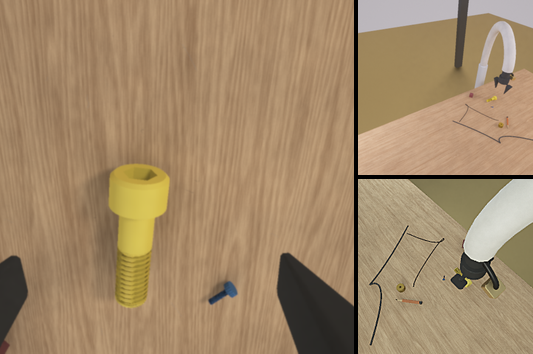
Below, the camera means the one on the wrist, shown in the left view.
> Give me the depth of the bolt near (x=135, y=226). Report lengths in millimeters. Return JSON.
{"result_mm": 180}
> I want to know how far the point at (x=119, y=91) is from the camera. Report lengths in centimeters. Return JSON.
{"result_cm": 17.8}
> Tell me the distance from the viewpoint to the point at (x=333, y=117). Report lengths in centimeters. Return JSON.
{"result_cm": 18.0}
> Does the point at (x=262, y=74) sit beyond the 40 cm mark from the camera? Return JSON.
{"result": false}
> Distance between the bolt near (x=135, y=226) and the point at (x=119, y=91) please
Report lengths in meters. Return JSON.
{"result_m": 0.071}
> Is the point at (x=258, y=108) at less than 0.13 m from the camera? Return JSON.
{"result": false}
